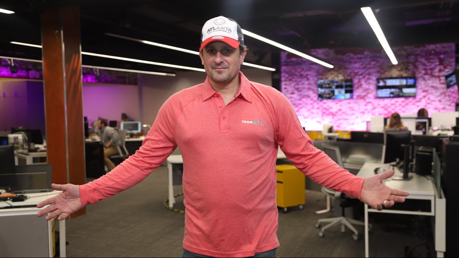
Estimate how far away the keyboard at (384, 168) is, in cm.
435.7
